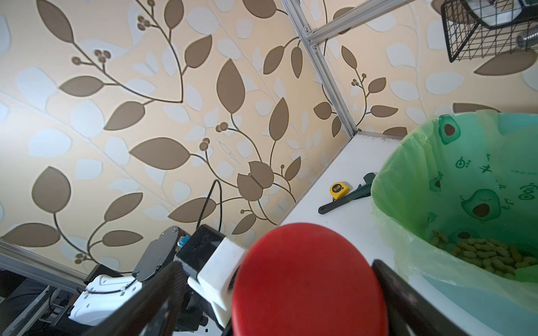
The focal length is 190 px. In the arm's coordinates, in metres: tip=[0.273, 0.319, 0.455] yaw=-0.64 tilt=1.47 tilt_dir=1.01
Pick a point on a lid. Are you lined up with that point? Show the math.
Lid: at (308, 279)
Going straight down, the gripper lands at: (274, 271)
Gap right in the picture ≈ 0.018 m
Gap up in the picture ≈ -0.009 m
Picture right, in the arm's axes = (cos(yaw), sin(yaw)) = (cos(-0.64), sin(-0.64)) = (0.802, -0.597)
Picture up, in the arm's axes = (-sin(yaw), cos(yaw)) = (0.597, 0.802)
Move = gap right × picture right + gap up × picture up = 0.018 × (0.802, -0.597) + (-0.009) × (0.597, 0.802) = (0.009, -0.018) m
Target = tip + move = (0.273, 0.319) + (0.009, -0.018) = (0.282, 0.301) m
Length of the move = √(0.009² + (-0.018)²) = 0.02012 m
Lined up (within 0.02 m)? 0.02012 ≥ 0.02, so no
